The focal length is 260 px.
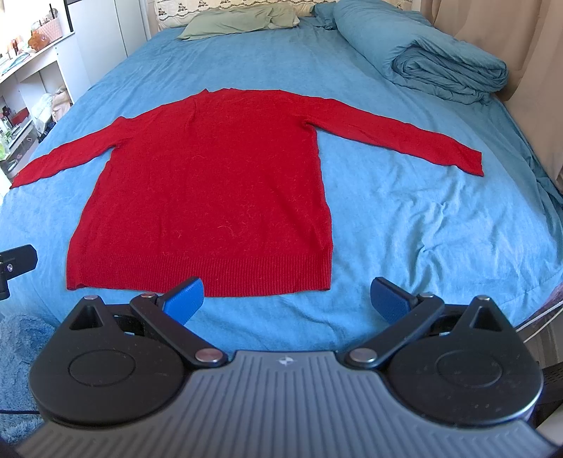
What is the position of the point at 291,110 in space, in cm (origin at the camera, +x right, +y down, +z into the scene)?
(1.2, -24.6, 54.6)

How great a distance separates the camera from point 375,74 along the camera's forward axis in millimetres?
748

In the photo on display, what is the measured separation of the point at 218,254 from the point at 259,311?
0.096 metres

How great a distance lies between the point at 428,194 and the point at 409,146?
12.4 centimetres

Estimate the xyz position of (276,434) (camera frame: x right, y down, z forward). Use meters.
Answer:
(-0.002, 0.038, 0.035)

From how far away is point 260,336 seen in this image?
0.892 ft

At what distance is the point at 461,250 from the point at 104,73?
1.602m

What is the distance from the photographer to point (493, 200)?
15.86 inches

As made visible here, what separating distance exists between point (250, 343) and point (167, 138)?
0.433 meters

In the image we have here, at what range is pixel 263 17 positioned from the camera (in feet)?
3.556

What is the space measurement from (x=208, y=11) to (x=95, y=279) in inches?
66.07

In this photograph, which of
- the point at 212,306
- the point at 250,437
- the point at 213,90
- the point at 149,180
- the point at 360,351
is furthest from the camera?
the point at 213,90

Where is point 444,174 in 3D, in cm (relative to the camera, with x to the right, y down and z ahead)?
(31.0, -9.3, 44.1)

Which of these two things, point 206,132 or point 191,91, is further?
point 191,91

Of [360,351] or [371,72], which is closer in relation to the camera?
[360,351]

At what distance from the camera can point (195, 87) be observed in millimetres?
663

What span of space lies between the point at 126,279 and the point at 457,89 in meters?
0.948

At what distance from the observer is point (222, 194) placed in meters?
0.404

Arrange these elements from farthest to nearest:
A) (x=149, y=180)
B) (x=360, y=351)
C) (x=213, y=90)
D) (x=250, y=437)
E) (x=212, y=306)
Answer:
(x=213, y=90) > (x=149, y=180) > (x=212, y=306) > (x=360, y=351) > (x=250, y=437)

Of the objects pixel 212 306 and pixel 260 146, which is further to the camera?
pixel 260 146

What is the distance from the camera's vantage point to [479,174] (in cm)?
44.0

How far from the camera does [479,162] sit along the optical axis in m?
0.458

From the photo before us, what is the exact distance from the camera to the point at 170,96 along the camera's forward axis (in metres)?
0.639
